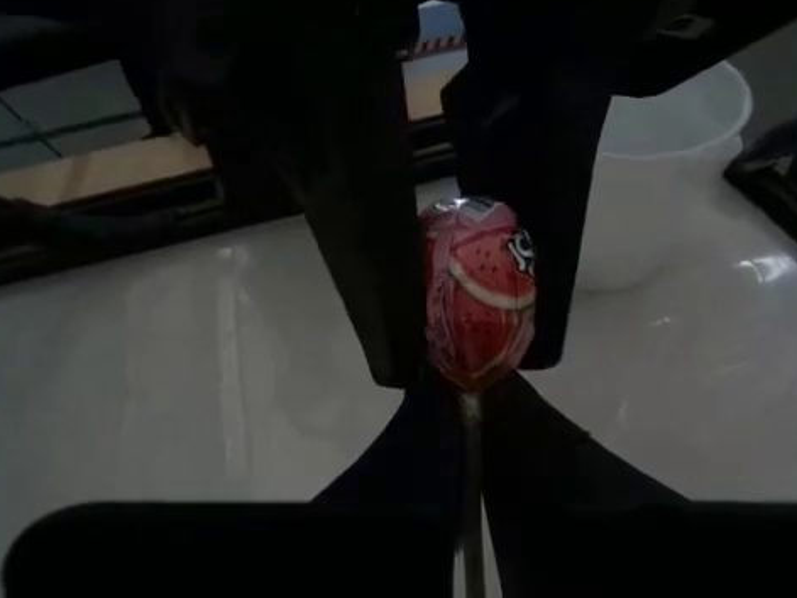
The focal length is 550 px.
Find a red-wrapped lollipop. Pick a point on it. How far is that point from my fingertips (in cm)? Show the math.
Where the fingertips would meet: pixel (472, 389), depth ≈ 10.9 cm
Red-wrapped lollipop: pixel (476, 293), depth ≈ 9.1 cm
Ahead = object depth - fingertip depth = 9.1 - 10.9 = -1.8 cm
Right of the fingertips ≈ -0.1 cm
Down from the fingertips ≈ -1.9 cm
Distance = √(ahead² + right² + down²) = √((-1.8)² + (-0.1)² + (-1.9)²) = 2.6 cm
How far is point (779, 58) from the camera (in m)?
2.242
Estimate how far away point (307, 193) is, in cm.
9.9
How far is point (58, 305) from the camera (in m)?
0.405
